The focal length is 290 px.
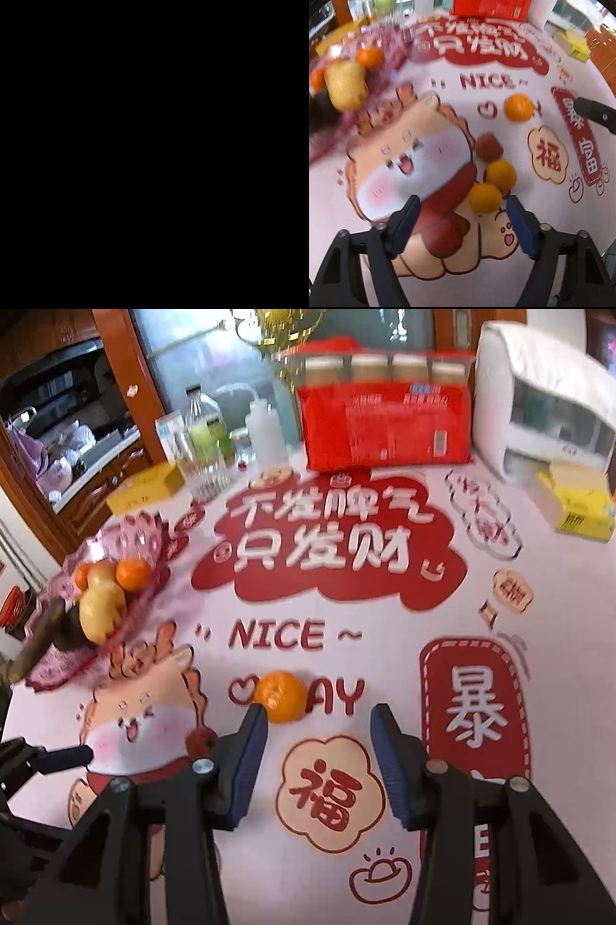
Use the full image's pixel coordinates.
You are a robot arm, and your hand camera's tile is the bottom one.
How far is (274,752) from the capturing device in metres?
0.207

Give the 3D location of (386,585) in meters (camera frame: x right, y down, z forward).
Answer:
(0.078, -0.032, 0.282)

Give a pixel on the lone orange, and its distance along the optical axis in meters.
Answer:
(281, 696), 0.200 meters

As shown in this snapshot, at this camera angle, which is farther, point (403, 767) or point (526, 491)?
point (526, 491)

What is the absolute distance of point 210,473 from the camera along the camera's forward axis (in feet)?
1.475

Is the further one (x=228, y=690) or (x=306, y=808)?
(x=228, y=690)

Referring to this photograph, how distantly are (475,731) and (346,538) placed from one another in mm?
248

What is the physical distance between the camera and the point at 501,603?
0.246 metres

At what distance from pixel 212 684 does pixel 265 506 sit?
0.273 m

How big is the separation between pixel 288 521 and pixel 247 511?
0.081 meters

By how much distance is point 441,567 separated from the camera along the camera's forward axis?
285mm

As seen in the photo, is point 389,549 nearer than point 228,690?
No

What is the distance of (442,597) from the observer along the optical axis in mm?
262

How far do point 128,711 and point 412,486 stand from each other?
472 mm

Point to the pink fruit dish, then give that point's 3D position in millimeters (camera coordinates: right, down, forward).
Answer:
(127, 537), at (-266, -122, 358)

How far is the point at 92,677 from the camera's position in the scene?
28.2 centimetres

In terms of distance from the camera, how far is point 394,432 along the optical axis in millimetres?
367

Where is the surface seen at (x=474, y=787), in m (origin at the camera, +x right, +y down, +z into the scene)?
(0.048, 0.049, 0.063)

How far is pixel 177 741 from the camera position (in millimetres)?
223
